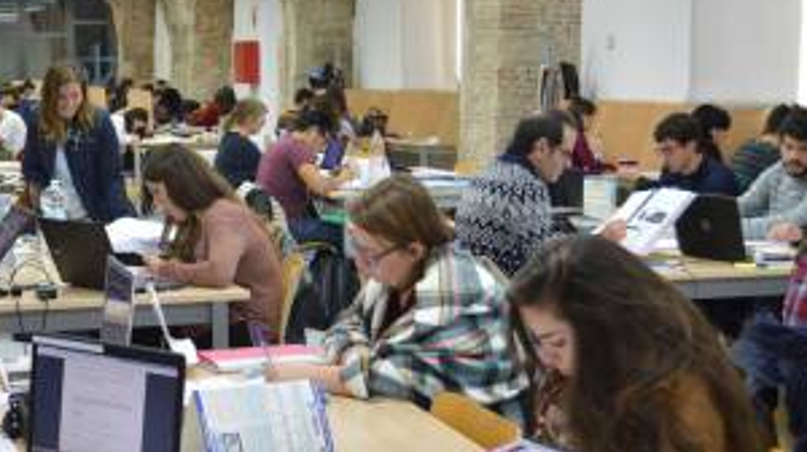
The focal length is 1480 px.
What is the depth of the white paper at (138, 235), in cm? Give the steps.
Opposite edges: (105, 231), (163, 234)
True span ≈ 24.6 cm
Apparent span = √((163 − 105)² + (234 − 231)²) = 58 px
Depth = focal length × true span / apparent span = 1480 × 24.6 / 58 = 627.7 cm
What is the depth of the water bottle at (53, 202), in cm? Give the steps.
Opposite edges: (54, 179), (54, 219)
True span ≈ 19.9 cm
Apparent span = 219 − 179 = 40 px
Depth = focal length × true span / apparent span = 1480 × 19.9 / 40 = 736.3 cm
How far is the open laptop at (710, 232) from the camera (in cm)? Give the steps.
Opposite edges: (675, 228), (742, 228)
True span ≈ 28.6 cm
Apparent span = 742 − 675 = 67 px
Depth = focal length × true span / apparent span = 1480 × 28.6 / 67 = 631.8 cm
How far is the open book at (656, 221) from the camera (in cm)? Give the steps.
Opposite edges: (621, 243), (696, 194)
True span ≈ 37.2 cm
Apparent span = √((696 − 621)² + (243 − 194)²) = 90 px
Depth = focal length × true span / apparent span = 1480 × 37.2 / 90 = 611.7 cm
